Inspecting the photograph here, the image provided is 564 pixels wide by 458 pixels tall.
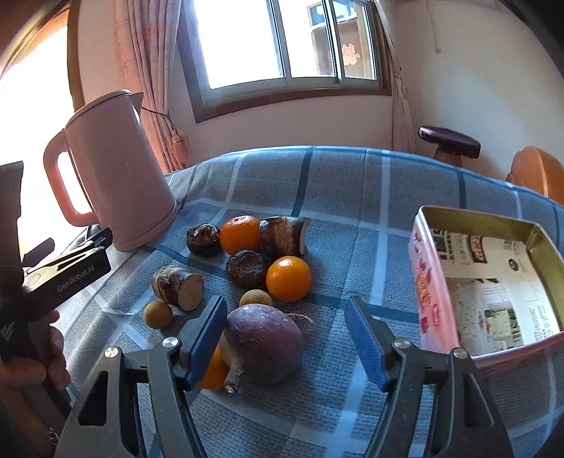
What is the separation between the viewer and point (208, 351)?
83 mm

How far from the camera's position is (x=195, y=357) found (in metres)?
0.069

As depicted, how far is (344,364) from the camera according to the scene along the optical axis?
0.412 ft

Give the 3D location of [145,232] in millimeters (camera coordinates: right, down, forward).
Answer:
(-205, -16, 274)

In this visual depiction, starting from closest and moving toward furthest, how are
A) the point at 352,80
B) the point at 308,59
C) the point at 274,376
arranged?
1. the point at 274,376
2. the point at 308,59
3. the point at 352,80

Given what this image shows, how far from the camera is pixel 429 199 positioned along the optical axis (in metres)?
0.213

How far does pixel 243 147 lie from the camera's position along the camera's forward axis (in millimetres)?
1083

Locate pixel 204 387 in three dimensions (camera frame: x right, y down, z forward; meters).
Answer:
(-0.051, 0.094, 0.111)

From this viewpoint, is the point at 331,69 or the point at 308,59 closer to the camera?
the point at 308,59

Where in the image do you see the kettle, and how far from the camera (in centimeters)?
(116, 172), 21.8 centimeters

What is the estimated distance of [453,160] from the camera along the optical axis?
51.96 inches

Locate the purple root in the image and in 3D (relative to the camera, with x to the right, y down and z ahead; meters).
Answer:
(264, 343), at (-0.010, 0.053, 0.105)

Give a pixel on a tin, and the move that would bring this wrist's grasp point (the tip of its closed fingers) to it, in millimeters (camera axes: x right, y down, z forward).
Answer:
[428,282], offset (105, -7, 3)

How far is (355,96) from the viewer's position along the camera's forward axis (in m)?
1.360

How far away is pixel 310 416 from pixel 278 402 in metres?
0.023

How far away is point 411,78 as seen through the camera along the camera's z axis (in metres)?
1.467

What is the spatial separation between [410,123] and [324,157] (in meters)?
2.197

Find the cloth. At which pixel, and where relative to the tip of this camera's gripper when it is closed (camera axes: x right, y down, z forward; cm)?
(353,197), offset (8.2, -9.1, 11.8)

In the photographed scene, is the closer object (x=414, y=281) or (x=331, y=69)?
(x=414, y=281)

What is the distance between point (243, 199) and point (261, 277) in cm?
14.6

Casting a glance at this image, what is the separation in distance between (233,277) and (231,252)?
0.038m
